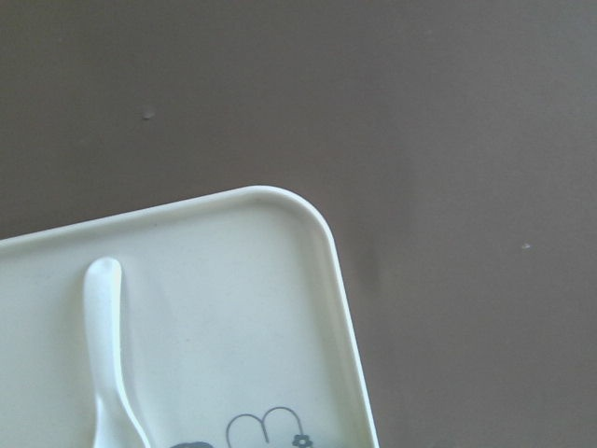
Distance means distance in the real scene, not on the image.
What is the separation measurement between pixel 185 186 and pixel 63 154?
0.060 metres

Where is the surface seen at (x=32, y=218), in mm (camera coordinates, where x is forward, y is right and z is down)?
(215, -134, -2)

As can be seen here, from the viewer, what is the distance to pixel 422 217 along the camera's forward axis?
0.214 metres

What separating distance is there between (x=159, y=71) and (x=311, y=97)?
2.82 inches

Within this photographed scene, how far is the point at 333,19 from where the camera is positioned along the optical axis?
0.639 feet

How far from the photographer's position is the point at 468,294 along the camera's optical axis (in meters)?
0.223

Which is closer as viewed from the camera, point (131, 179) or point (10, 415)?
point (131, 179)

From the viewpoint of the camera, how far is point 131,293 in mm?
221

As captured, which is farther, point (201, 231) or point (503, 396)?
point (503, 396)

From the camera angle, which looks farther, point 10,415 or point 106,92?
point 10,415

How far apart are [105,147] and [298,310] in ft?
0.408

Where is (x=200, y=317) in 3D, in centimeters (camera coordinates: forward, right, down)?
(22.3, -5.2, 4.9)

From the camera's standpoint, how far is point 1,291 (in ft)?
0.725

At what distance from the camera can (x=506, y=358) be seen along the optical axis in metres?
0.230

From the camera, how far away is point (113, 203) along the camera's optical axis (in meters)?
0.213

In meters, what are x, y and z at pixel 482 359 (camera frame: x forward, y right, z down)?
(0.230, 0.098, 0.073)

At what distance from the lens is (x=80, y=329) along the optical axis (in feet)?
0.739

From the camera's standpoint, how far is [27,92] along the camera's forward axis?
0.203m

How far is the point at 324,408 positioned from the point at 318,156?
0.444 ft

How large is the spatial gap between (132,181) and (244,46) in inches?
3.31

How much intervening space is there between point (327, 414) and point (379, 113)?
0.161 m
